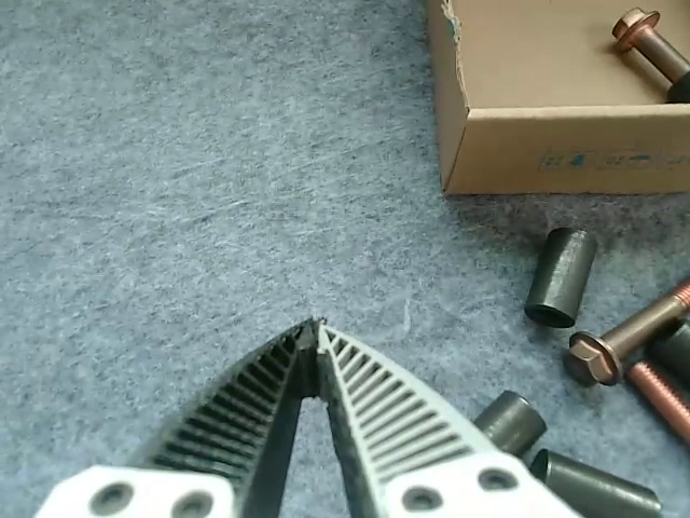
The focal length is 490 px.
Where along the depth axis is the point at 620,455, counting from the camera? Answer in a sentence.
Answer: That's 16.5 cm.
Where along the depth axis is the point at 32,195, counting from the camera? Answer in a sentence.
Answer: That's 21.9 cm.
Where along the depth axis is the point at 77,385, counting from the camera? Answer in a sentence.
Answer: That's 18.4 cm.
